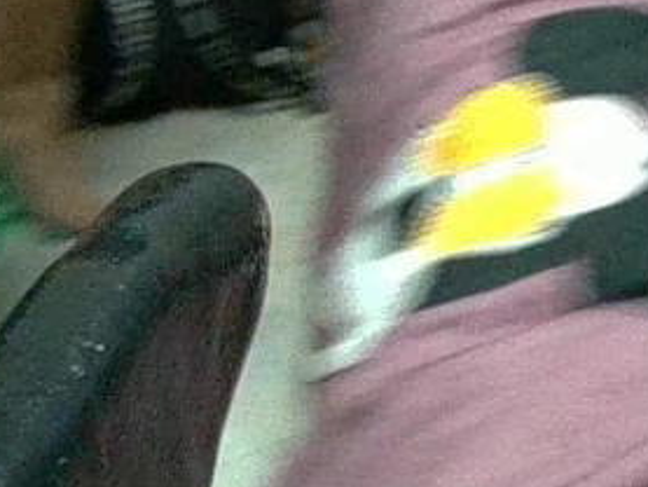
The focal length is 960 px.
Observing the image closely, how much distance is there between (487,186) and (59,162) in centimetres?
69.1

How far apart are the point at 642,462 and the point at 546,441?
2.9 cm

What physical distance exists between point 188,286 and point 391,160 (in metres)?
0.381

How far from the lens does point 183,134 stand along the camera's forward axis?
1.183 metres

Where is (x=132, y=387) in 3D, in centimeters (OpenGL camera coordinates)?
(-1.3, -1.0, -7.1)

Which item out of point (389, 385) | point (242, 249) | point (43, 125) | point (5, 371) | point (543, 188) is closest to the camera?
point (5, 371)

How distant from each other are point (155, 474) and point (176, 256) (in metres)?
0.017

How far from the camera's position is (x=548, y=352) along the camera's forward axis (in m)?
0.282

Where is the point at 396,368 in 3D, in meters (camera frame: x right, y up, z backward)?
(0.024, -0.041, -0.314)

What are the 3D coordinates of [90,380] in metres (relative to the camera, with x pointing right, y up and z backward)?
(-0.015, -0.009, -0.067)

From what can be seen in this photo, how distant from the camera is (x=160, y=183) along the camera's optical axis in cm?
9.4

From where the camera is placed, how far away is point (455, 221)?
370 mm

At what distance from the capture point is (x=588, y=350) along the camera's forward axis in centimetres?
27.9

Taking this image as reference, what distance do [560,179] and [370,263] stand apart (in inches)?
3.43

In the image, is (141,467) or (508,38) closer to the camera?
(141,467)

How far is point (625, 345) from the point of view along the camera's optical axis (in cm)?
27.8

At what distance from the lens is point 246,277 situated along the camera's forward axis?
102 millimetres

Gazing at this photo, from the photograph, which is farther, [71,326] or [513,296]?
[513,296]

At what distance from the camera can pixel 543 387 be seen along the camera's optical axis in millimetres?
271

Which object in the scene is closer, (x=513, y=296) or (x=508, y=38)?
(x=513, y=296)

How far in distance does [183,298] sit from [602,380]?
0.692 ft

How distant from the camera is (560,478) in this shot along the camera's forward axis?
0.789 feet

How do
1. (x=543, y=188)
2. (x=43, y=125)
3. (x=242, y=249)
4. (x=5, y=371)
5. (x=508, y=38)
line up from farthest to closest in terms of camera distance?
1. (x=43, y=125)
2. (x=508, y=38)
3. (x=543, y=188)
4. (x=242, y=249)
5. (x=5, y=371)
